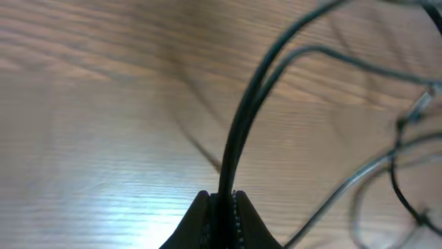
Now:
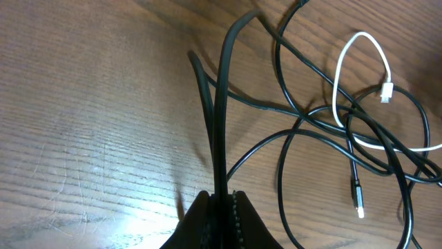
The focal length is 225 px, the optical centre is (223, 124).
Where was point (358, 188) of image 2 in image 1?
hidden
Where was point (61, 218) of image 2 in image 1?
out of view
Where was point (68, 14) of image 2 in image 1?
[21, 87]
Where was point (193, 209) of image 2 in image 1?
on the gripper
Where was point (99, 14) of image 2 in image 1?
[48, 82]
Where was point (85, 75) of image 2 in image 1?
[43, 134]
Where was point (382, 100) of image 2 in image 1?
hidden
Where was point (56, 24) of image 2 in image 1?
[12, 97]
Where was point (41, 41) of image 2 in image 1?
[0, 113]
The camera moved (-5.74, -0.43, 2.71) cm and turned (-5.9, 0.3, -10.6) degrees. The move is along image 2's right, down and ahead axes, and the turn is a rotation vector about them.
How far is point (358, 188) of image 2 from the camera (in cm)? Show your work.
Same point in image 1: hidden, so can't triangulate
Depth ≈ 27.3 cm
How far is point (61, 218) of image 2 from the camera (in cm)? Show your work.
Same point in image 1: out of view, so can't triangulate
Depth ≈ 19.3 cm
